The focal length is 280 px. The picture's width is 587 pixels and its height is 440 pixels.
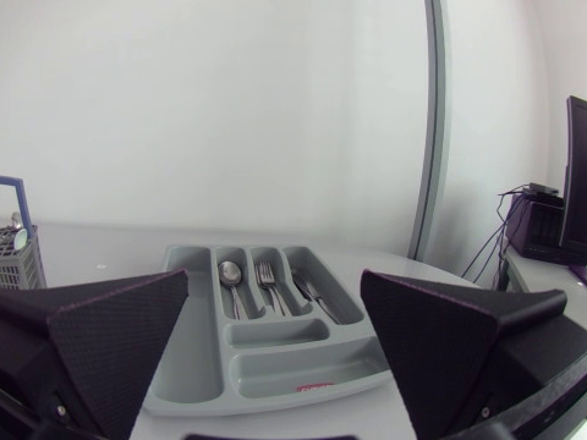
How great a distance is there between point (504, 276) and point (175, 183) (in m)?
1.284

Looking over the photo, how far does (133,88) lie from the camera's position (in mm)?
629

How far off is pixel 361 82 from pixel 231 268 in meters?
0.679

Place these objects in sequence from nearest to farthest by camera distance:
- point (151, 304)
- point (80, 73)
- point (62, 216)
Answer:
1. point (151, 304)
2. point (80, 73)
3. point (62, 216)

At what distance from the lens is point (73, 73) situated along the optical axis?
0.556 m

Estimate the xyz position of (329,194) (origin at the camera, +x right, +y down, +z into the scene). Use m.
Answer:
(0.112, -0.077, 0.856)

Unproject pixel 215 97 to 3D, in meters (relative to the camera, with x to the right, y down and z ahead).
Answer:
(-0.213, -0.341, 0.698)

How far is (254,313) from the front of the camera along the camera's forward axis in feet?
1.282

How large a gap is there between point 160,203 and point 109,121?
0.962 ft

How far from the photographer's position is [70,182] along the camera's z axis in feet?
2.112

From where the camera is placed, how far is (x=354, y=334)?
1.047 ft

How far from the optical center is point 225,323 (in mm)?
311

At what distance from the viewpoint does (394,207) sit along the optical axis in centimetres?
92.8

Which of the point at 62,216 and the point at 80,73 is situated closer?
the point at 80,73

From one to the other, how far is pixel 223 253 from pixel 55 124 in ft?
2.267

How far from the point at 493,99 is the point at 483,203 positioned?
485 mm

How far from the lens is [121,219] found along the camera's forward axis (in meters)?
0.718

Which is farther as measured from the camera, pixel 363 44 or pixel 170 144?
pixel 363 44

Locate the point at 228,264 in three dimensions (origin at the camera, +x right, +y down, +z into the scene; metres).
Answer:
(-0.123, 0.085, 0.512)

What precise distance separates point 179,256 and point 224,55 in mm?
563

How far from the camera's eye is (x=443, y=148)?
62.0 centimetres

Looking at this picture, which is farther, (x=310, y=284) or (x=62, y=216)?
(x=62, y=216)

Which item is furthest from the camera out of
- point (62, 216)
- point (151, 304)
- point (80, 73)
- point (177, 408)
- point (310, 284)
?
point (62, 216)
